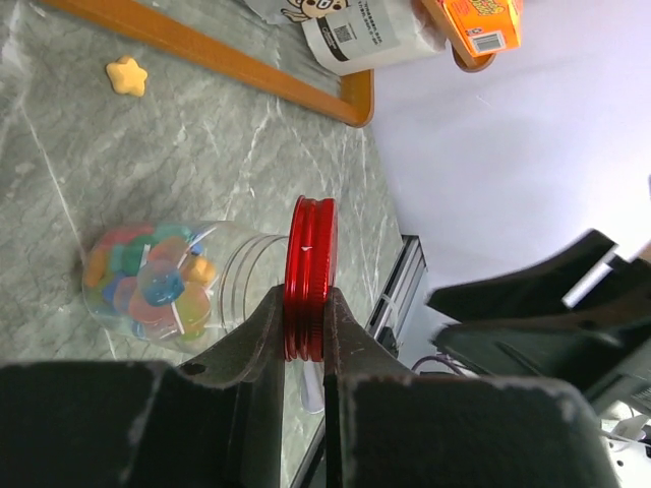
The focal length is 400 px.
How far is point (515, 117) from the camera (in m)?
0.517
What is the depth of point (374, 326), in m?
0.592
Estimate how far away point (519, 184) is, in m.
0.579
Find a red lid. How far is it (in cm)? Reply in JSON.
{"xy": [310, 268], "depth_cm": 12.6}
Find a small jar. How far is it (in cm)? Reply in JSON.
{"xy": [173, 285], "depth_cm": 20.1}
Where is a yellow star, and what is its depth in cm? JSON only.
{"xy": [127, 76], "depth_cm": 23.8}
